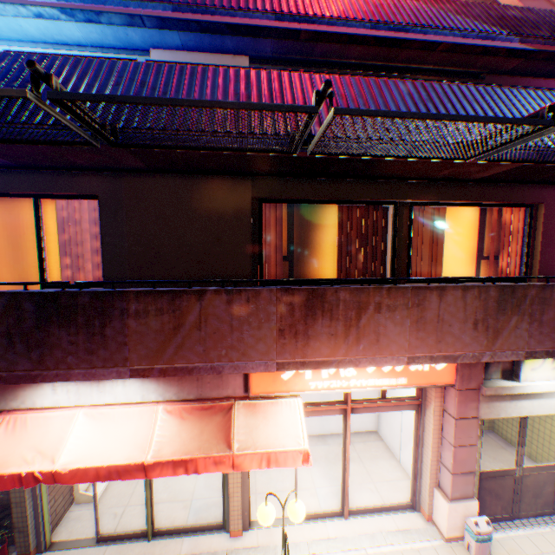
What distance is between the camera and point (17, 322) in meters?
3.56

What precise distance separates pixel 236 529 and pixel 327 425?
13.3 ft

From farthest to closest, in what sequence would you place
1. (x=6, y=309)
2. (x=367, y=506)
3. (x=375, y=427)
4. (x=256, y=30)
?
1. (x=375, y=427)
2. (x=367, y=506)
3. (x=256, y=30)
4. (x=6, y=309)

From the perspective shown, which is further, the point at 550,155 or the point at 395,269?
the point at 395,269

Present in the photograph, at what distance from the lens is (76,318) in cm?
363

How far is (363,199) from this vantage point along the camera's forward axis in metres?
5.27

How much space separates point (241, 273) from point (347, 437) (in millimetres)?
4199

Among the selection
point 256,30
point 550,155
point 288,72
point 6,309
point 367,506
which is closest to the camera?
point 6,309

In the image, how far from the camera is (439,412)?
5.83 m

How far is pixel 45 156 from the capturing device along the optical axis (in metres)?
4.03

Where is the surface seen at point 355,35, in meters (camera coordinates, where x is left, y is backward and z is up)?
(-1.58, -5.60, 4.89)

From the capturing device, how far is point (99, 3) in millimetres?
5168

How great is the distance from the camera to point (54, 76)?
7.94 ft

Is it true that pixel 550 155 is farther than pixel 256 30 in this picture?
No

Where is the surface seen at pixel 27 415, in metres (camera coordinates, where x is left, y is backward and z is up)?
(4.18, -4.63, -2.31)

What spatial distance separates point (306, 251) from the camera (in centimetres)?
587

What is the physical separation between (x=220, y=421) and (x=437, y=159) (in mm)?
5384

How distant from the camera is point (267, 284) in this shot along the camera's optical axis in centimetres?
534

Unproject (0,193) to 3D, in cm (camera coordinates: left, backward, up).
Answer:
(468, -468, 141)

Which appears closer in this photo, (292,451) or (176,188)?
(292,451)

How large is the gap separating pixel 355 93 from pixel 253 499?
875cm

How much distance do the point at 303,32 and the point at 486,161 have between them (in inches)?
171

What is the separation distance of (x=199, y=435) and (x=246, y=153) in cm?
451
